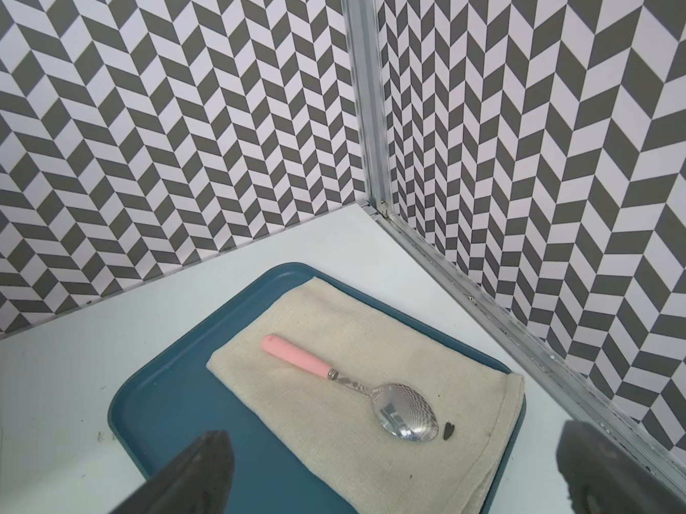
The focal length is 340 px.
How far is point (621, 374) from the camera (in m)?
0.32
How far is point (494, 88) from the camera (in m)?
0.34
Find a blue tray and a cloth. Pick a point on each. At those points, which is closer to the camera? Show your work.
Blue tray: pixel (172, 402), depth ≈ 31.6 cm
Cloth: pixel (414, 487), depth ≈ 23.4 cm
Depths: 23.4 < 31.6
Closer: cloth
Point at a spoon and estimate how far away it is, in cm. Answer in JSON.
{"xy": [404, 413], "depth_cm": 27.1}
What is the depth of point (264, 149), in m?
0.48
